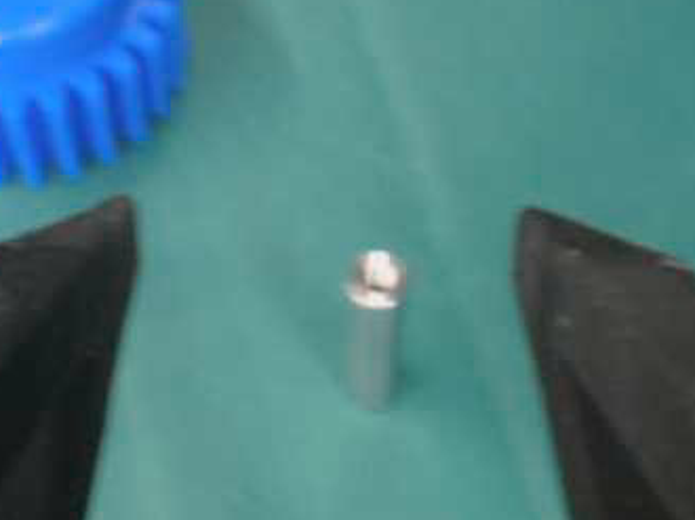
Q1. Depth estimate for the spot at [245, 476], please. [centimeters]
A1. 29 cm

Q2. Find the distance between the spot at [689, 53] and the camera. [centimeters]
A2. 36 cm

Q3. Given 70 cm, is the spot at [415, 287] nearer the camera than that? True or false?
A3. true

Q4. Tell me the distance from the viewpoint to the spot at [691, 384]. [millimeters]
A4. 104 mm

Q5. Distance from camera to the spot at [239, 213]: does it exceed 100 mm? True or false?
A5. true

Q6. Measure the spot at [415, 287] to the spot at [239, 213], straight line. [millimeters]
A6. 46 mm

